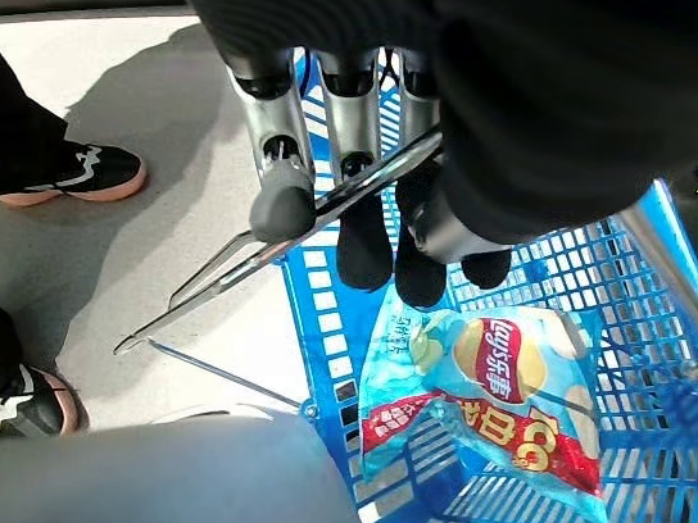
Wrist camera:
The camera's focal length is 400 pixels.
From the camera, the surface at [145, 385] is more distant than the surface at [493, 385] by 32.4 centimetres.
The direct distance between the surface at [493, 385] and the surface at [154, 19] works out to 85.7 centimetres.
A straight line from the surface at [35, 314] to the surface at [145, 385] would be 21.1 centimetres long.
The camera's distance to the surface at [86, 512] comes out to 12.1 centimetres.
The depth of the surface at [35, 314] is 62.4 centimetres.
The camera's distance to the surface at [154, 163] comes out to 69.2 centimetres.
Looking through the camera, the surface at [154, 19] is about 76.4 centimetres away.
